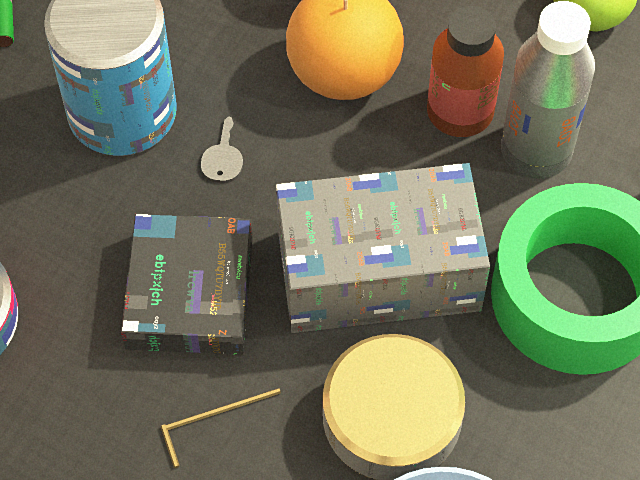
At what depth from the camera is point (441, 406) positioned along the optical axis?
0.958 meters

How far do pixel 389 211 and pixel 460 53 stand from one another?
11.4cm

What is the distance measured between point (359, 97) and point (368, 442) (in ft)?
0.828

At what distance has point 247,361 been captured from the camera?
3.313ft

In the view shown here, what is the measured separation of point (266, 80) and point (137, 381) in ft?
0.778

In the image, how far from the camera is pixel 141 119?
1.046m

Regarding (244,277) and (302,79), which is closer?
(244,277)

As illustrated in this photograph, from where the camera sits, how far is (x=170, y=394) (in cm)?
99.9

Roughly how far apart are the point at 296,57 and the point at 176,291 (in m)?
0.179

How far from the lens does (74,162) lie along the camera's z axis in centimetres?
107.9

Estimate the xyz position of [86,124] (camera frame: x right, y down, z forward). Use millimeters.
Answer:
(-152, -75, 1051)

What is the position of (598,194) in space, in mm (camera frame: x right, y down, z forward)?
(174, -28, 1011)

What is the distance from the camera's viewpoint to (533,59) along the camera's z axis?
3.215 feet

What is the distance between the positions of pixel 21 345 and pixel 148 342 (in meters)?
0.082

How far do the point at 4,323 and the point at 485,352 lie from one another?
298mm

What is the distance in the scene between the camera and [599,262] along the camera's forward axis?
1.043 meters

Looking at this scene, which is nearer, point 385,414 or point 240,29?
point 385,414

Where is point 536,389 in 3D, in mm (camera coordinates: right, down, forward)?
(134, 93, 1001)

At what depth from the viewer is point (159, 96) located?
3.421 feet

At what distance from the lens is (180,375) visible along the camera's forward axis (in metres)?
1.005

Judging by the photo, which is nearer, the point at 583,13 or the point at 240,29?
the point at 583,13
